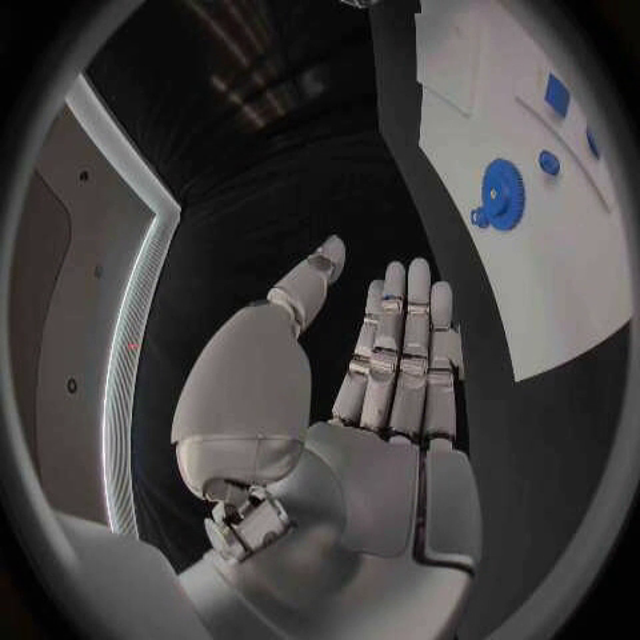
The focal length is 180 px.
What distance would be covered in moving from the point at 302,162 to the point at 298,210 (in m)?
0.369

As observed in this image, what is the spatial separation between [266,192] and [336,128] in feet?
2.027

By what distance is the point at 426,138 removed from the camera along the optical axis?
0.255 metres

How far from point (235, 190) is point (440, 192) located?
130.1cm

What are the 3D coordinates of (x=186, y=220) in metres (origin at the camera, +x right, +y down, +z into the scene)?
(-1.170, -0.686, 1.215)

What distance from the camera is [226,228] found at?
38.69 inches

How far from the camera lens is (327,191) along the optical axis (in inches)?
33.17

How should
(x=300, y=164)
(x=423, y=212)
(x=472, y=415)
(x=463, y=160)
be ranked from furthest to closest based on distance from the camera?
(x=300, y=164)
(x=423, y=212)
(x=472, y=415)
(x=463, y=160)

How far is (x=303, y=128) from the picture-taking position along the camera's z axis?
1054mm

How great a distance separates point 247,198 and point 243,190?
0.361 ft

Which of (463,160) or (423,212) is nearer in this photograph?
(463,160)

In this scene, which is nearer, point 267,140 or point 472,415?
point 472,415

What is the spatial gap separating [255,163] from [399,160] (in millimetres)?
1168

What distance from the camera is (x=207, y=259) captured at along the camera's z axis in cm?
95.8

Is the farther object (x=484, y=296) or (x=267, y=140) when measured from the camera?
(x=267, y=140)

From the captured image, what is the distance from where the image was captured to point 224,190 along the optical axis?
1138 millimetres

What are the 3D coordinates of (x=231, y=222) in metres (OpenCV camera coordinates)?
(-0.565, -0.489, 0.986)

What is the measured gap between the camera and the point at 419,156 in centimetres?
31.6

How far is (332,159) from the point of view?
912 mm

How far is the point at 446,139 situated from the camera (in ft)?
0.629

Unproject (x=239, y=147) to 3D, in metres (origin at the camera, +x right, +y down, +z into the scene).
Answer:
(-0.617, -1.027, 1.035)

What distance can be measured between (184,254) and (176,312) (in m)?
0.395

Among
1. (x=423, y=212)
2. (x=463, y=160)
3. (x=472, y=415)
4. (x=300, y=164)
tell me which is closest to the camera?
(x=463, y=160)
